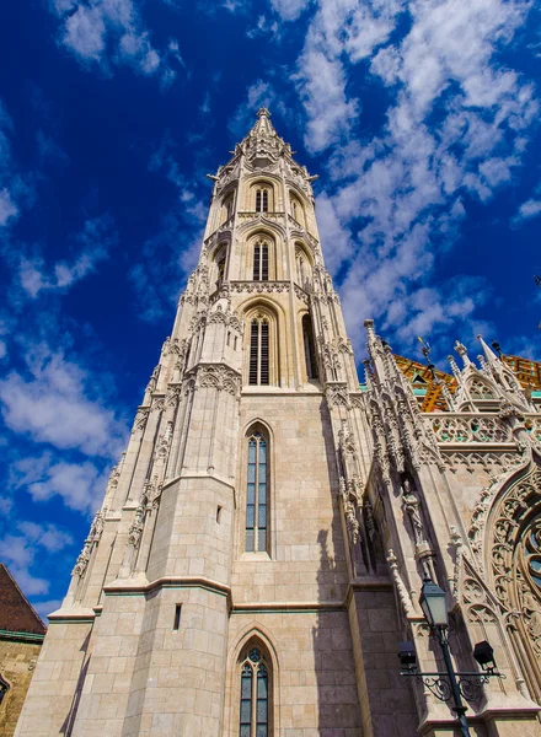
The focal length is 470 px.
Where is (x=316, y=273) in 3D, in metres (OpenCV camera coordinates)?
(2.28, -4.71, 23.41)

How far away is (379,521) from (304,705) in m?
4.28

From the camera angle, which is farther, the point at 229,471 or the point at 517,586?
the point at 229,471

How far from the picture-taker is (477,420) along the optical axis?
1236 centimetres

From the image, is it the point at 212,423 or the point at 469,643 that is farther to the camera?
the point at 212,423

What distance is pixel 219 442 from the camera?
13711mm

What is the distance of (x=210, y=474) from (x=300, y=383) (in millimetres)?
6567

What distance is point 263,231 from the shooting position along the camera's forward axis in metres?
26.2

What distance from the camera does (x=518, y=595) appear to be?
361 inches

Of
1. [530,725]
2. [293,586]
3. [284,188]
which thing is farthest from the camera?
[284,188]

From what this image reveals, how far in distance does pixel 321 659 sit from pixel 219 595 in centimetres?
275

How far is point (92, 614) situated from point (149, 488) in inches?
128

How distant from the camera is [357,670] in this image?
1045cm

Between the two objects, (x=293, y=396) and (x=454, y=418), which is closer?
(x=454, y=418)

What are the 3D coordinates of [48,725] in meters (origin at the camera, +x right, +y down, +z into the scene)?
(-4.81, 7.74, 10.27)

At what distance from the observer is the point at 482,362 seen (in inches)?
928

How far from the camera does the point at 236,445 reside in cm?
1493

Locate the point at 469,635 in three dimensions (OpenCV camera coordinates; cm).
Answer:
(318, 429, 760)

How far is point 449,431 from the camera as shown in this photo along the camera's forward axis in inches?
476

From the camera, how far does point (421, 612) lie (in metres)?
8.27

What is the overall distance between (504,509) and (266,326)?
1312 cm

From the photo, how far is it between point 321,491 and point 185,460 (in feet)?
14.0

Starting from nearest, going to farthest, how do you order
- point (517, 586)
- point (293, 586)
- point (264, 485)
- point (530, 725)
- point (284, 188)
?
point (530, 725) < point (517, 586) < point (293, 586) < point (264, 485) < point (284, 188)
